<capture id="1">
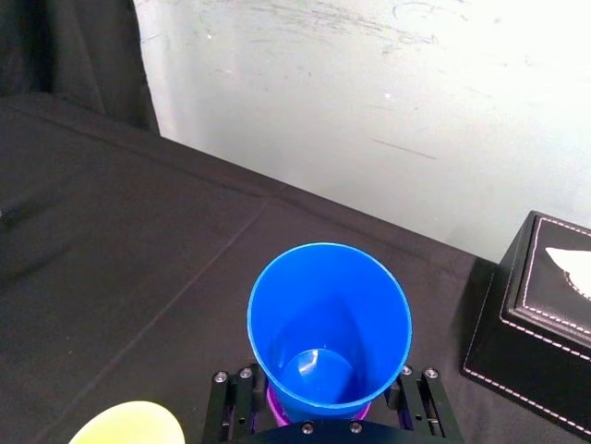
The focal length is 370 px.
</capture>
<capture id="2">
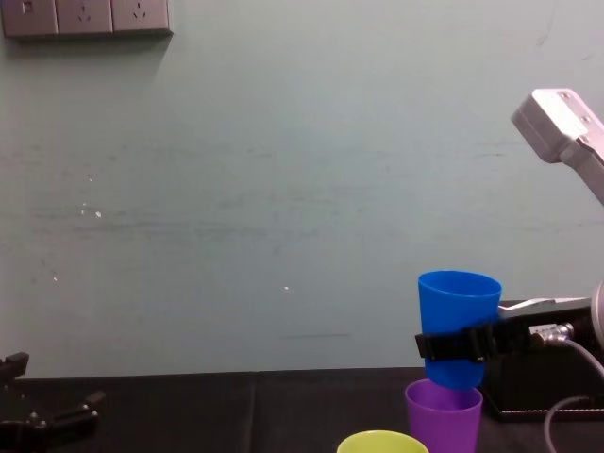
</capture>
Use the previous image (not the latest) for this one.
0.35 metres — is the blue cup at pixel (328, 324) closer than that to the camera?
Yes
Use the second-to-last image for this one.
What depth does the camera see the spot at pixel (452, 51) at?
0.531 metres
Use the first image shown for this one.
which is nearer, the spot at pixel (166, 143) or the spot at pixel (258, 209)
The spot at pixel (258, 209)
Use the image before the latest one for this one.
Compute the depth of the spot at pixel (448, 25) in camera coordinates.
0.517 metres
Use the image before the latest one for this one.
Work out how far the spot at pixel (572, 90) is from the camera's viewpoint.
0.482 metres
